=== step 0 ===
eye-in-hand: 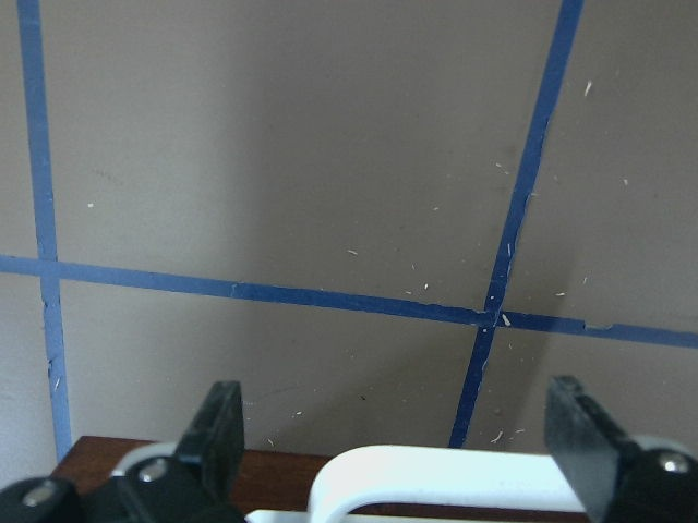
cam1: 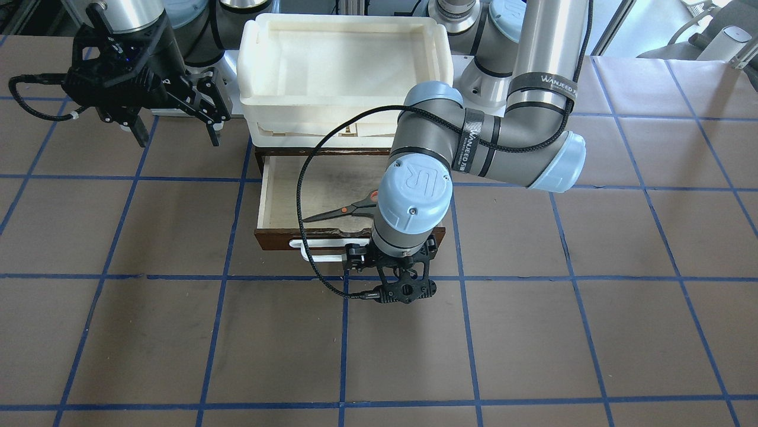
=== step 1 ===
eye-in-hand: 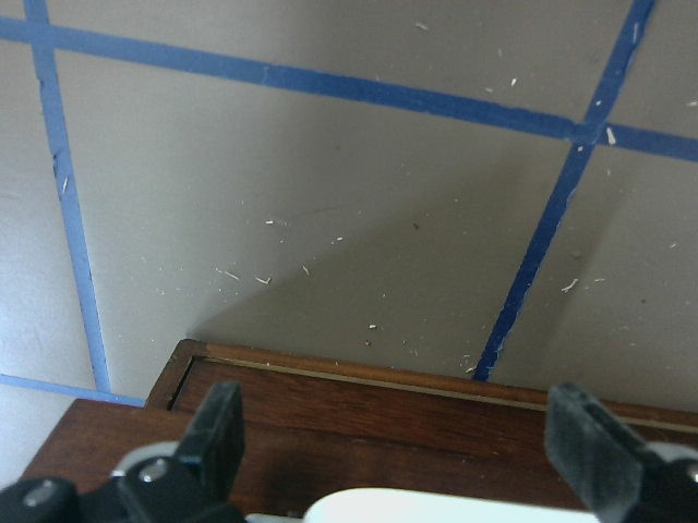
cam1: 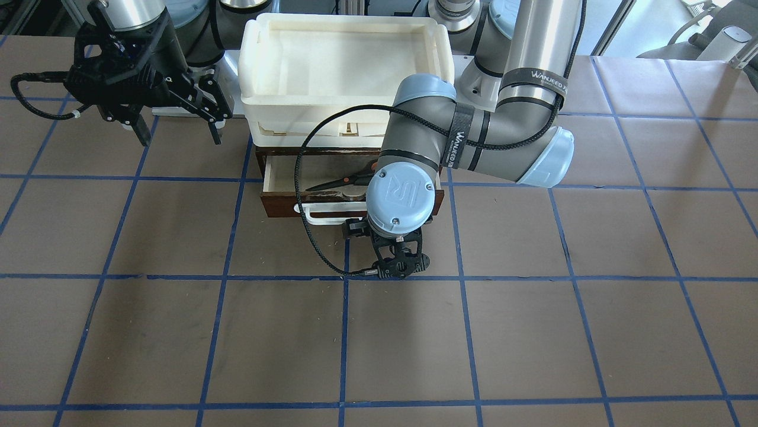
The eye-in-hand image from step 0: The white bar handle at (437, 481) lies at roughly 176 millimetres from the camera.
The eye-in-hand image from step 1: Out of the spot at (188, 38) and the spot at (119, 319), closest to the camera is the spot at (188, 38).
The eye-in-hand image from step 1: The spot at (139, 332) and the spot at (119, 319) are 14 millimetres apart.
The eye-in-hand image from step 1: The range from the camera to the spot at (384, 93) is 218 millimetres.
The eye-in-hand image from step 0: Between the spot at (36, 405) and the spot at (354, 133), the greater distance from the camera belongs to the spot at (36, 405).
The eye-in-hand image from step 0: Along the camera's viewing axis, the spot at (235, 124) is 245 millimetres out.
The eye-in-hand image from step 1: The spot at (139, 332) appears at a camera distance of 312 millimetres.
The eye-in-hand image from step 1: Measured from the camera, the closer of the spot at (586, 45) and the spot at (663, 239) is the spot at (586, 45).
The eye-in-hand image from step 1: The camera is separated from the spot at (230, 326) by 303 millimetres.
